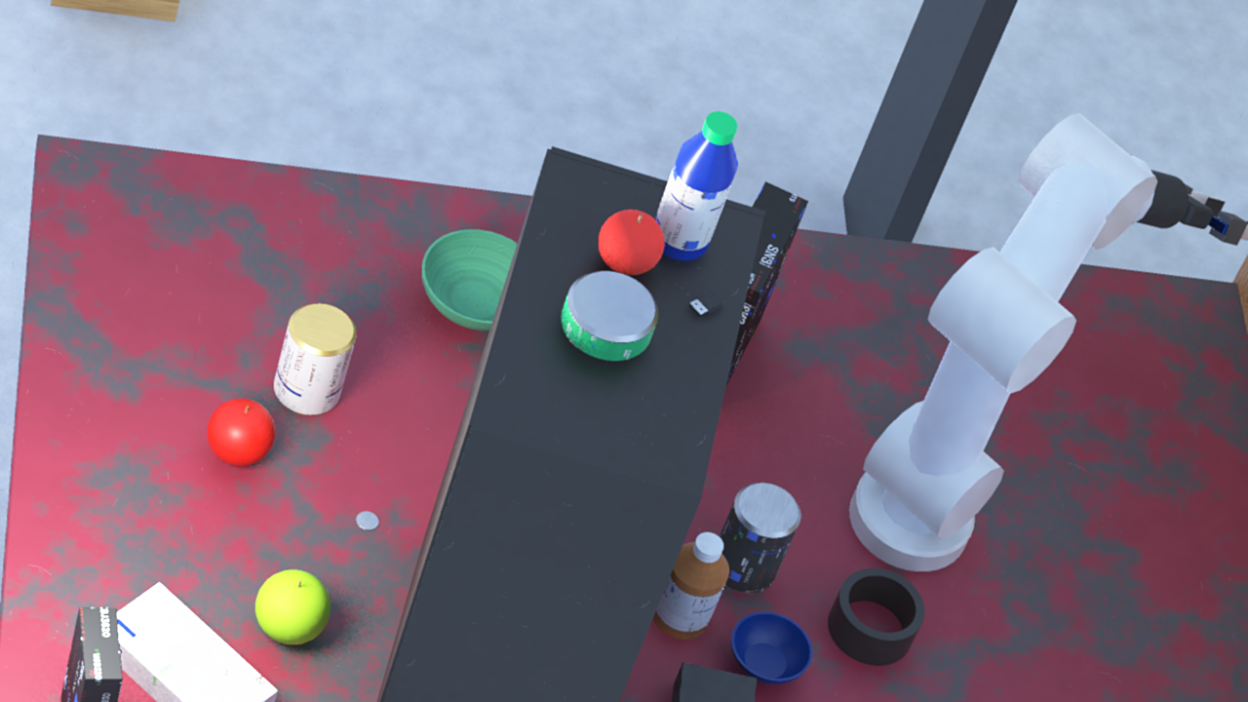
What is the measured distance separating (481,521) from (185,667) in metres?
0.520

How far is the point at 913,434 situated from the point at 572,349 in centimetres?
75.0

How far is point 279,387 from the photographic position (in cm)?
401.3

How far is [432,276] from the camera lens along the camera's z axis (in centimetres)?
417.2

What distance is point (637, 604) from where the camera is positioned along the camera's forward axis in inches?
133.63

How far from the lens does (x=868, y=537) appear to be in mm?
4072

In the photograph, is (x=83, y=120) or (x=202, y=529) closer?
(x=202, y=529)

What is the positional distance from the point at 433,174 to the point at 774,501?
1.398 metres

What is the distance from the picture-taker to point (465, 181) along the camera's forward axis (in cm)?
522.2

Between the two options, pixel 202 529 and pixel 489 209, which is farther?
pixel 489 209

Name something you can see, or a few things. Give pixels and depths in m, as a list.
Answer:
- bowl [468,275]: 4.204 m

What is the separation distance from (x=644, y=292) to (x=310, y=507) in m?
0.715

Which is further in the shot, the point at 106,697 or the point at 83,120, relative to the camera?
the point at 83,120

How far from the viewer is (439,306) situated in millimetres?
4118

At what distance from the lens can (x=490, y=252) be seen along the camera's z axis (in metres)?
4.208

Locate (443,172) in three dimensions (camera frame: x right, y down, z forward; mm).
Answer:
(-257, -254, 5224)

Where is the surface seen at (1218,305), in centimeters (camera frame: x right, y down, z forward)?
(72.1, -5.5, 446.1)

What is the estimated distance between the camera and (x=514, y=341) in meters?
3.336
